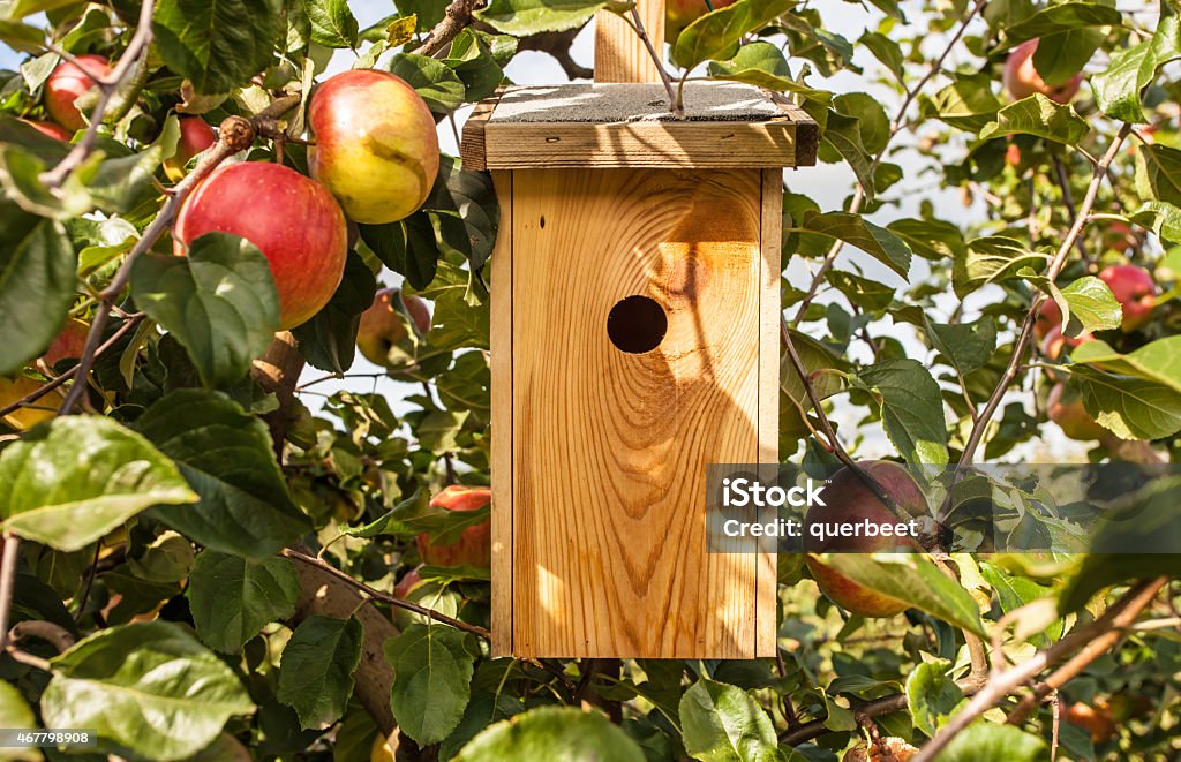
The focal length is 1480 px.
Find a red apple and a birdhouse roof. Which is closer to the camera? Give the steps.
Red apple: pixel (275, 229), depth ≈ 65.0 cm
Birdhouse roof: pixel (639, 128), depth ≈ 75.8 cm
Compare the depths: 65.0 < 75.8
Closer to the camera: red apple
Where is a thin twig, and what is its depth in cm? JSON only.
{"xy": [1038, 301], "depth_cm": 94.6}
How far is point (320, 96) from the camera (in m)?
0.70
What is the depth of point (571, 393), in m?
0.79
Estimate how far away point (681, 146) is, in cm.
76.0
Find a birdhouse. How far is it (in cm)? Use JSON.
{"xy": [632, 357], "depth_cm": 78.7}
